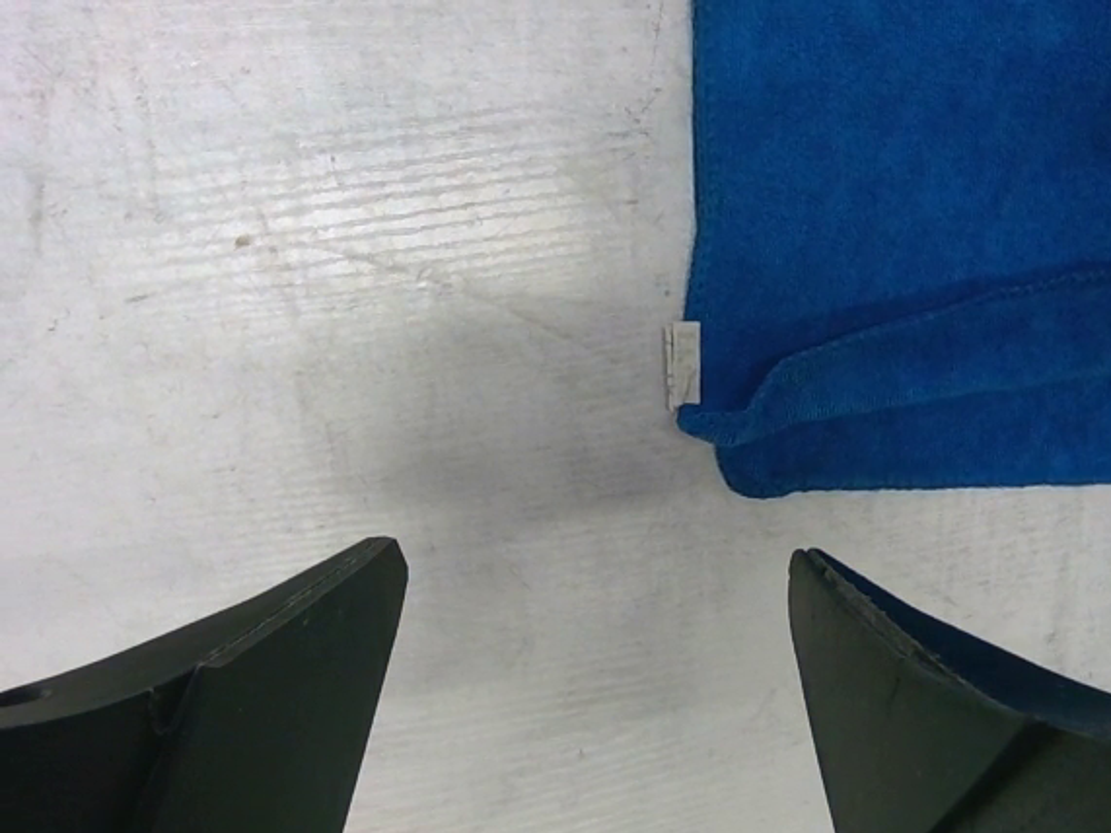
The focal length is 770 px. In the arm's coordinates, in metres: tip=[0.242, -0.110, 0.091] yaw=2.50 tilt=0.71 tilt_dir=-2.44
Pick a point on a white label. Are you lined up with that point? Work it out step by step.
White label: at (685, 331)
Going straight down, the gripper lands at: (555, 480)
Error right in the image ≈ 0.038 m
Error up in the image ≈ 0.043 m
Image right, in the arm's axes = (cos(yaw), sin(yaw)) = (cos(2.50), sin(2.50)) = (-0.801, 0.598)
Image up, in the arm's axes = (-sin(yaw), cos(yaw)) = (-0.598, -0.801)
Move = error right × image right + error up × image up = 0.038 × (-0.801, 0.598) + 0.043 × (-0.598, -0.801) = (-0.056, -0.012) m
Goal = tip + move = (0.242, -0.110) + (-0.056, -0.012) = (0.186, -0.122) m
Distance to move = √((-0.056)² + (-0.012)²) = 0.057 m
Lined up (within 0.02 m)? 0.057 ≥ 0.02, so no
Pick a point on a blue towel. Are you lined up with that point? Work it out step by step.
Blue towel: at (969, 253)
Going straight down, the gripper lands at: (555, 480)
Error right in the image ≈ 0.125 m
Error up in the image ≈ 0.066 m
Image right, in the arm's axes = (cos(yaw), sin(yaw)) = (cos(2.50), sin(2.50)) = (-0.801, 0.598)
Image up, in the arm's axes = (-sin(yaw), cos(yaw)) = (-0.598, -0.801)
Move = error right × image right + error up × image up = 0.125 × (-0.801, 0.598) + 0.066 × (-0.598, -0.801) = (-0.140, 0.022) m
Goal = tip + move = (0.242, -0.110) + (-0.140, 0.022) = (0.102, -0.088) m
Distance to move = √((-0.140)² + 0.022²) = 0.142 m
Lined up (within 0.02 m)? 0.142 ≥ 0.02, so no
